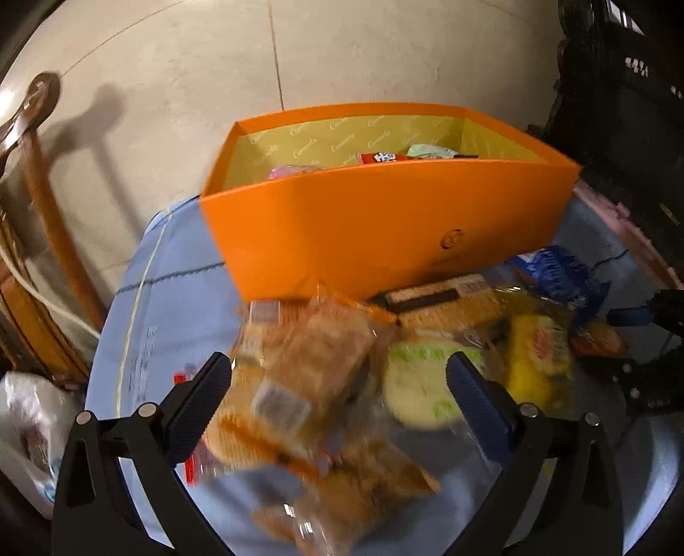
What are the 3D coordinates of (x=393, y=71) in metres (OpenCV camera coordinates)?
(0.078, -0.298, 0.280)

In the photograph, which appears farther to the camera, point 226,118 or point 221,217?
point 226,118

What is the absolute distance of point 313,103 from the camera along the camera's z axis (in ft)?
0.995

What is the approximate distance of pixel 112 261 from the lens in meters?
0.398

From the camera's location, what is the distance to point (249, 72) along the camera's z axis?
0.250 metres

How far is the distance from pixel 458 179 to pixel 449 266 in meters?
0.082

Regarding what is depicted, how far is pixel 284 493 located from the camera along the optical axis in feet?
0.398

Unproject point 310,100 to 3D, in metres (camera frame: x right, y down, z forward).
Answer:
(-0.039, -0.250, 0.299)

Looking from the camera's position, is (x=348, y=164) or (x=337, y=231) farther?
(x=348, y=164)

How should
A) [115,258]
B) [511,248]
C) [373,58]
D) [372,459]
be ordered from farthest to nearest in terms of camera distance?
1. [115,258]
2. [373,58]
3. [511,248]
4. [372,459]

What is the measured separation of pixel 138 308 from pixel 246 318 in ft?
0.530

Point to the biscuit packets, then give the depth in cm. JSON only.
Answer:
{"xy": [299, 385], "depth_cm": 12.4}

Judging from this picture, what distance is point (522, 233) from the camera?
201 millimetres

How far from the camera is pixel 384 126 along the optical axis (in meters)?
0.310

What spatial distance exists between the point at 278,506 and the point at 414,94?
1.583 ft

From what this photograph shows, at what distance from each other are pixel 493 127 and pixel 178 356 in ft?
1.464

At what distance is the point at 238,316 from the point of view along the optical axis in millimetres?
214

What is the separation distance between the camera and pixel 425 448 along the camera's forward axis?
137 millimetres
